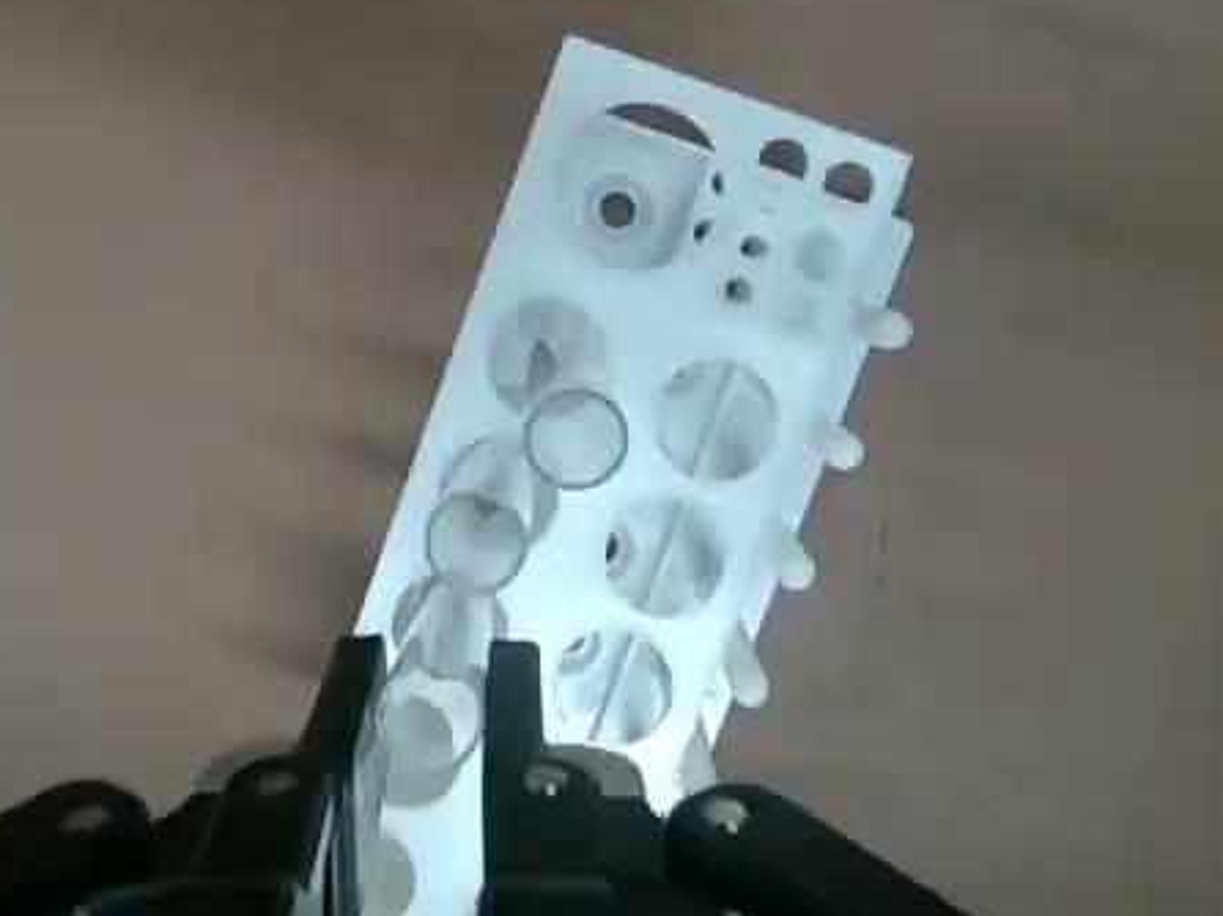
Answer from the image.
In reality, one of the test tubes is 0.02 m wide.
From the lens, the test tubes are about 0.18 m away.
